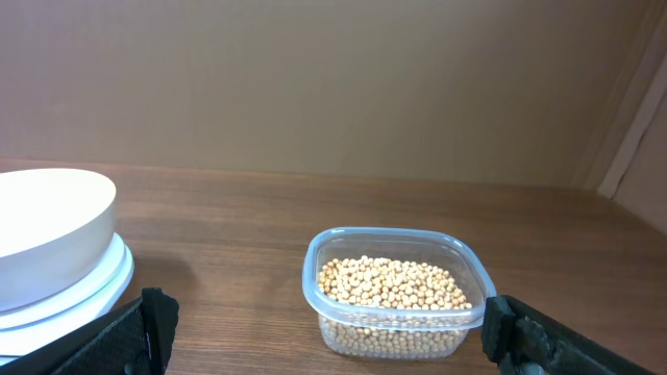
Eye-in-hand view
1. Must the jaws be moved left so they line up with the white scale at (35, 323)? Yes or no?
yes
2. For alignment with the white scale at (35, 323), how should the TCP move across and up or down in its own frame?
left: 241 millimeters, down: 144 millimeters
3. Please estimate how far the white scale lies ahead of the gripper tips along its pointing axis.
129 millimeters
